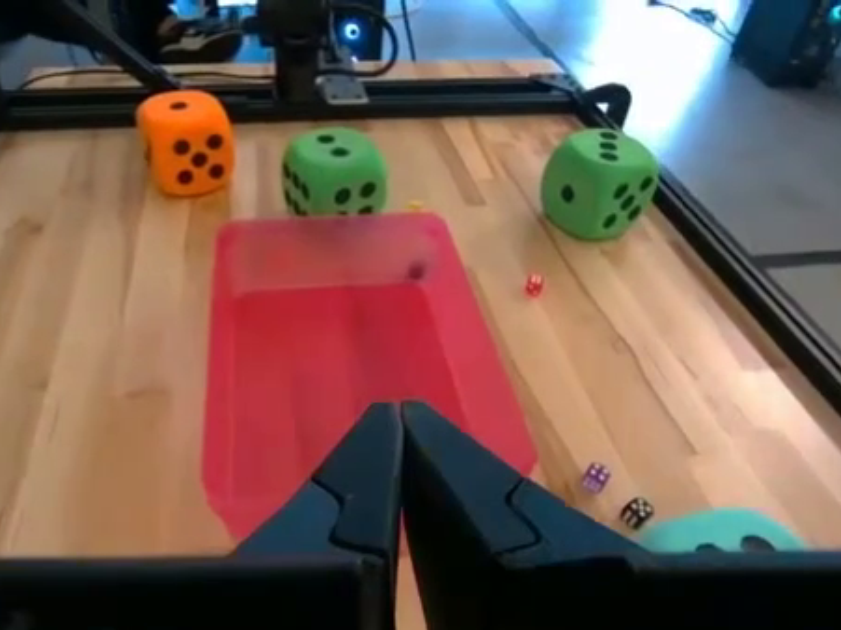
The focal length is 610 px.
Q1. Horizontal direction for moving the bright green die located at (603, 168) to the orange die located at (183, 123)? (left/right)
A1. Left.

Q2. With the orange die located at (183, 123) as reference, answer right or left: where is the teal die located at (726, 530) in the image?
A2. Right.

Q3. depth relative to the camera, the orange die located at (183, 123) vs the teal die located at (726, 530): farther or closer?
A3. Farther.

